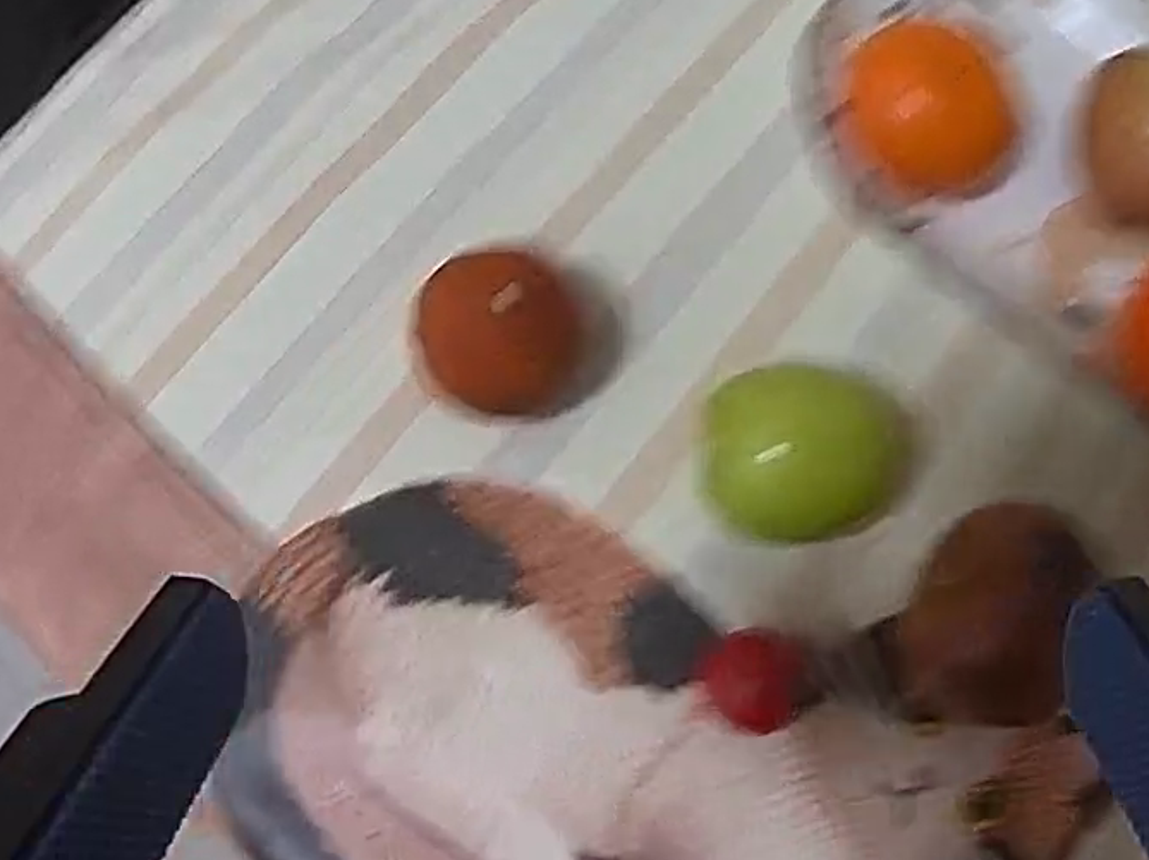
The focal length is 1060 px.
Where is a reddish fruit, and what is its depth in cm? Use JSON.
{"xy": [751, 677], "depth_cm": 28.7}
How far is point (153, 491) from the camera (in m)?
0.333
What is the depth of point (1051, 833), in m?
0.286
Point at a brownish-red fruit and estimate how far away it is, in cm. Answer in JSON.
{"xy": [493, 320], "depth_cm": 30.3}
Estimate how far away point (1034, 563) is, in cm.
26.4
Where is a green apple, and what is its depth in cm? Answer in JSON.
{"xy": [799, 445], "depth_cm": 29.3}
